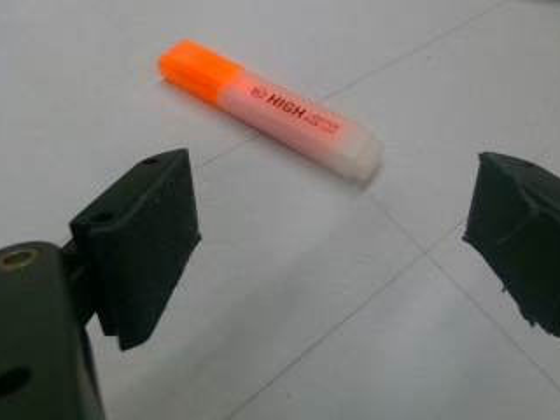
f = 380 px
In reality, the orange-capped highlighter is 0.022m wide.
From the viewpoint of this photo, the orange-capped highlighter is 0.171m away.
